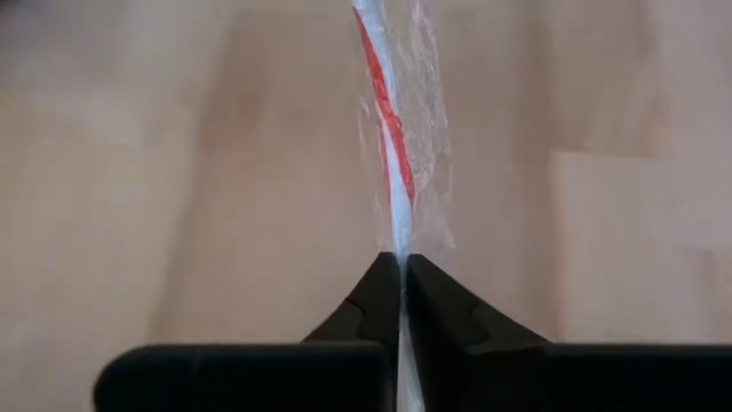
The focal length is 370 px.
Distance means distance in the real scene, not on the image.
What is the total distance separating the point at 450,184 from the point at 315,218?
0.05 metres

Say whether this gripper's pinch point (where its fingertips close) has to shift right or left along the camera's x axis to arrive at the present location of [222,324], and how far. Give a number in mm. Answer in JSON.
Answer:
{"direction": "left", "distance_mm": 60}

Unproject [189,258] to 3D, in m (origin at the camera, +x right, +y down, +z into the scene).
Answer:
(-0.065, 0.017, 0.133)

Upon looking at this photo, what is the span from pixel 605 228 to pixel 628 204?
0.01m

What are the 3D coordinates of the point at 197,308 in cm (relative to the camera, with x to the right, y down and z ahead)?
(-5.9, 3.4, 12.7)

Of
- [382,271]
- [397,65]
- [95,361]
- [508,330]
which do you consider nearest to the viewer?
[508,330]

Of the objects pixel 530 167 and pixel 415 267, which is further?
pixel 530 167

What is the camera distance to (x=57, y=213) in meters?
0.14

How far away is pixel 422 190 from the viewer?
0.456 ft

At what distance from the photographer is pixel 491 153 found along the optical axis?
5.67 inches

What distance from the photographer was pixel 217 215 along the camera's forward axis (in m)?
0.14

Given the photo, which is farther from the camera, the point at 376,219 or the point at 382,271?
the point at 376,219

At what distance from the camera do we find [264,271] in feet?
0.43

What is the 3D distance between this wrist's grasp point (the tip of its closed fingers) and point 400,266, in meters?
0.01

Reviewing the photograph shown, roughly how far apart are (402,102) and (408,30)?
0.04m

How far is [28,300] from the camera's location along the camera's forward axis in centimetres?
12.9

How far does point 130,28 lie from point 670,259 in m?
0.24

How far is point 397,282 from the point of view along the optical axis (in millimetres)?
86

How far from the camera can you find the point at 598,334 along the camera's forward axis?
123 millimetres

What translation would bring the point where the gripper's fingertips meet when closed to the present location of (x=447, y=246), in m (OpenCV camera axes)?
(0.018, -0.006, 0.023)

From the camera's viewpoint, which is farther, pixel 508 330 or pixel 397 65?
pixel 397 65

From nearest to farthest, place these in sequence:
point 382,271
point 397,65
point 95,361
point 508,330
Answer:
point 508,330, point 382,271, point 95,361, point 397,65

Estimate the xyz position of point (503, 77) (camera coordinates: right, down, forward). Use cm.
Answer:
(5.7, -5.6, 15.5)

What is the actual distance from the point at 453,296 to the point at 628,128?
122 millimetres

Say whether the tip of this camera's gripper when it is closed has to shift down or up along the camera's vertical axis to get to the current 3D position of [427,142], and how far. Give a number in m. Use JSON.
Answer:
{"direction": "up", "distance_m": 0.045}

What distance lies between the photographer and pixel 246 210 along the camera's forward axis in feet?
0.45

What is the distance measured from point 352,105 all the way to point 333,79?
0.01 m
